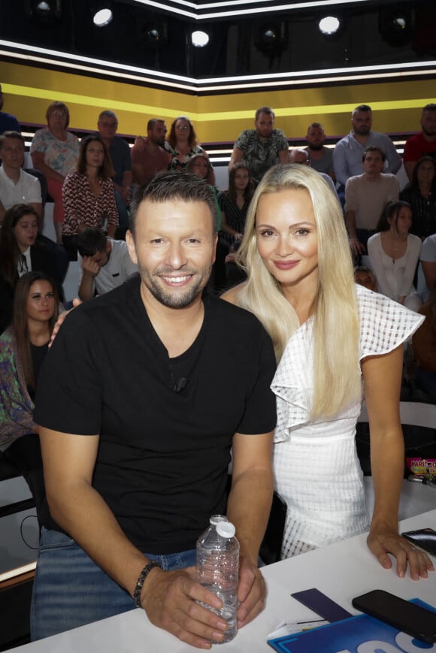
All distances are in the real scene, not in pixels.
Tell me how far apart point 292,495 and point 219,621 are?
0.80 meters

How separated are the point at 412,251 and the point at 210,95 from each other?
4.89 meters

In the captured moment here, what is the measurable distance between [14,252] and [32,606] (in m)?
3.62

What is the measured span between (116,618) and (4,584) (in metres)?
2.00

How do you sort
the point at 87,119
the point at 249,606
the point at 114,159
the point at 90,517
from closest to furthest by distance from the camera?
the point at 249,606 < the point at 90,517 < the point at 114,159 < the point at 87,119

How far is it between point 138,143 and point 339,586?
6.26m

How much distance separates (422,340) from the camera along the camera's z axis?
4.20 m

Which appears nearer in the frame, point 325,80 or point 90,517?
point 90,517

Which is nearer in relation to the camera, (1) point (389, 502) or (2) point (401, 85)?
(1) point (389, 502)

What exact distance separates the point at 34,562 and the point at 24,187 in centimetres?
324

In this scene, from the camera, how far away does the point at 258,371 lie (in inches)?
71.9

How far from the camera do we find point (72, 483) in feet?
5.28

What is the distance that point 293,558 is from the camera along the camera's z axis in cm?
147

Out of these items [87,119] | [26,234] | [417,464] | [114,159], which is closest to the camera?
[417,464]

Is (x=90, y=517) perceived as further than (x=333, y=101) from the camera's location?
No

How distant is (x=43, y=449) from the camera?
165 cm

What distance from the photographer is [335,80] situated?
9.02 metres

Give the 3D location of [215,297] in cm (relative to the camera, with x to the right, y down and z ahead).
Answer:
(-1, -8, 196)

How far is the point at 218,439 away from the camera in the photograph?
5.71ft

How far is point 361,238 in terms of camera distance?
661 centimetres

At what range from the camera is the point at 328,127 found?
9.10 m

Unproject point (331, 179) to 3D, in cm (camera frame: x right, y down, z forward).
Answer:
(122, -158, 753)

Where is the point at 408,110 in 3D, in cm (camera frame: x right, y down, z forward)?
(236, -267, 870)
